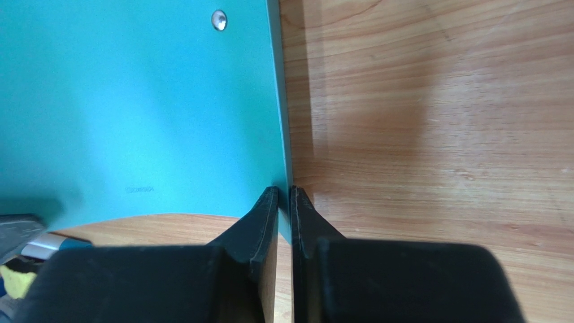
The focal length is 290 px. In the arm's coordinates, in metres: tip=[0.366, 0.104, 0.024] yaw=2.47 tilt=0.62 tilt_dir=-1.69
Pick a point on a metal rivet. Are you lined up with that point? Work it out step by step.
Metal rivet: pixel (218, 17)
Going straight down, the gripper lands at: (288, 186)
Gap right in the image ≈ -0.031 m
Gap up in the image ≈ 0.084 m
Image right, in the arm's axes = (cos(yaw), sin(yaw)) = (cos(2.47), sin(2.47)) = (-0.783, 0.622)
Image up, in the arm's axes = (-sin(yaw), cos(yaw)) = (-0.622, -0.783)
Move = gap right · image right + gap up · image up = -0.031 · (-0.783, 0.622) + 0.084 · (-0.622, -0.783) = (-0.028, -0.085) m
Target = tip + move = (0.366, 0.104) + (-0.028, -0.085) = (0.338, 0.019) m
Length of the move = √((-0.028)² + (-0.085)²) = 0.089 m
Lined up (within 0.02 m)? 0.089 ≥ 0.02, so no
